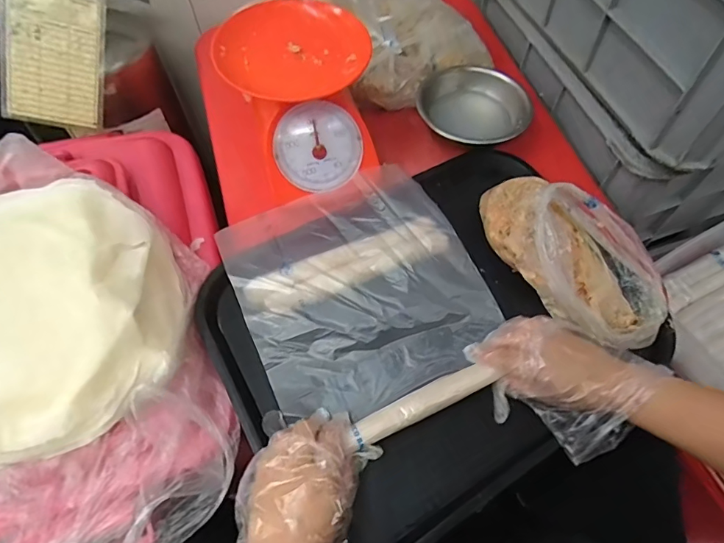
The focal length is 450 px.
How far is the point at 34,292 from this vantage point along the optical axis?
42.6cm

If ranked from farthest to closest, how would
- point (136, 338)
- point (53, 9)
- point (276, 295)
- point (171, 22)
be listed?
point (171, 22)
point (53, 9)
point (276, 295)
point (136, 338)

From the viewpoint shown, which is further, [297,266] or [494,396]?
[297,266]

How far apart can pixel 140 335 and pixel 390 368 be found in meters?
0.234

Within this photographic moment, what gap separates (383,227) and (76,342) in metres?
0.312

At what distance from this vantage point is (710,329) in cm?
63.3

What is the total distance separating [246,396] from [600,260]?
1.310ft

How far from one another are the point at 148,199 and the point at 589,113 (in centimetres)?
58.2

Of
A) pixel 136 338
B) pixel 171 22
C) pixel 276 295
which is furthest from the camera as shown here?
pixel 171 22

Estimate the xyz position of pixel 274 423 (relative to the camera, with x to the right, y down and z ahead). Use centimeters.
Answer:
(-8.0, 14.2, 43.4)

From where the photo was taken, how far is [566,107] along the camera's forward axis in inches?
25.12

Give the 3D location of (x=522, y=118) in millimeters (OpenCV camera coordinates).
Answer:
(218, -207, 598)

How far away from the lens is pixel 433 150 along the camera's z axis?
61.3 centimetres

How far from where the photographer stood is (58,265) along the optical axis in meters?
0.437

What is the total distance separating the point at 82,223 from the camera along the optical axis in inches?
18.12

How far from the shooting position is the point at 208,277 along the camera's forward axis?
0.509 m

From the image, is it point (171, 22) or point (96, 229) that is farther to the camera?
point (171, 22)

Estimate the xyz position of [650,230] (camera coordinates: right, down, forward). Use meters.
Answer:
(0.447, -0.063, 0.664)

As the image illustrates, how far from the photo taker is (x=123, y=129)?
27.23 inches

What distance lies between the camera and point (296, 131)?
0.547m

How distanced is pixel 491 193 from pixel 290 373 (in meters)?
0.312

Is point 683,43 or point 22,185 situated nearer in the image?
point 683,43

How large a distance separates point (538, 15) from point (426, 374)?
21.32 inches
